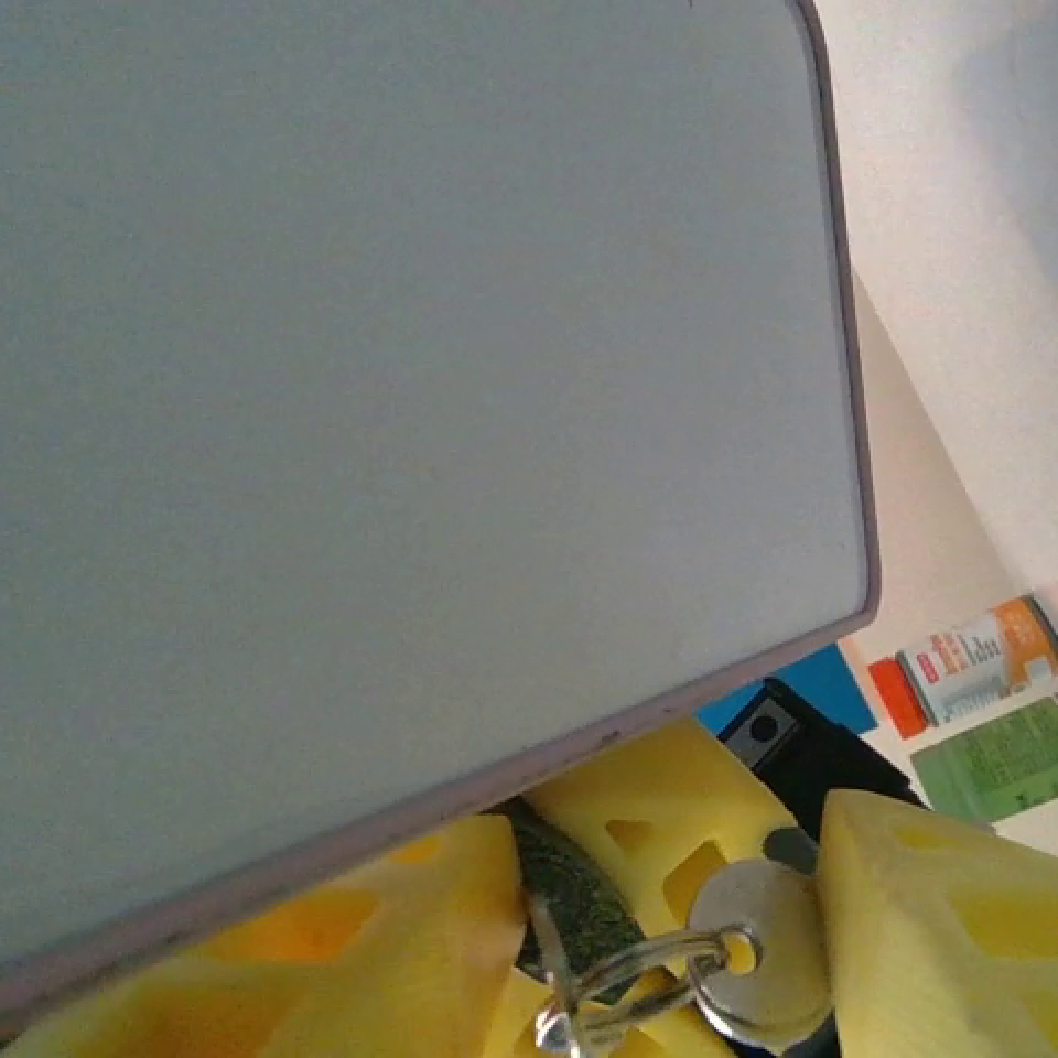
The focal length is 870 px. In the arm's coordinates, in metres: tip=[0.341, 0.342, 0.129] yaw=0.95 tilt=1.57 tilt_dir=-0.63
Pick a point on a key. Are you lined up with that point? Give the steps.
Key: pixel (759, 984)
Spot straight below the gripper: right of the picture
Gap right in the picture ≈ 0.018 m (measured parallel to the ground, though from here the point appears left of the landing spot)
Gap up in the picture ≈ 0.008 m
Picture right, in the arm's axes = (cos(yaw), sin(yaw)) = (cos(0.95), sin(0.95)) = (0.582, 0.813)
Picture up, in the arm's axes = (-sin(yaw), cos(yaw)) = (-0.813, 0.582)
Move = gap right · picture right + gap up · picture up = 0.018 · (0.582, 0.813) + 0.008 · (-0.813, 0.582) = (0.004, 0.019) m
New position = tip + move = (0.341, 0.342) + (0.004, 0.019) = (0.345, 0.361) m
Distance to move = √(0.004² + 0.019²) = 0.019 m
Lined up (within 0.02 m)? 0.019 < 0.02, so yes
